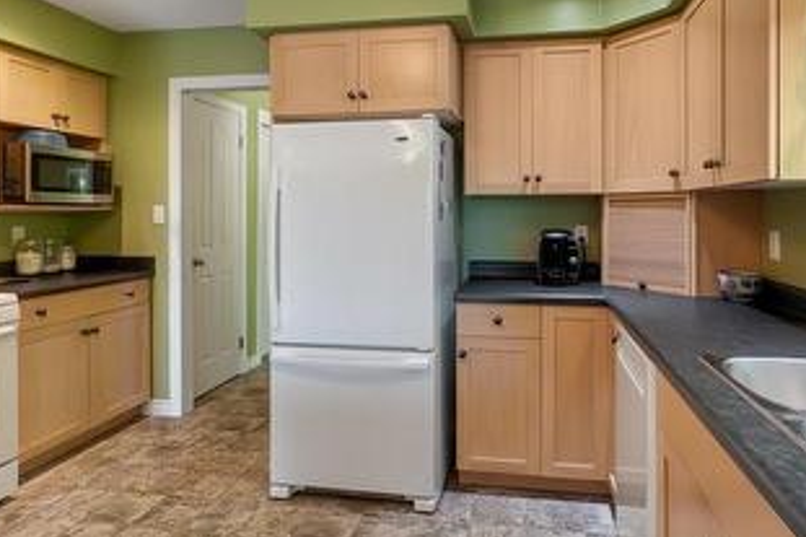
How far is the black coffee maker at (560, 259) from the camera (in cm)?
284.8
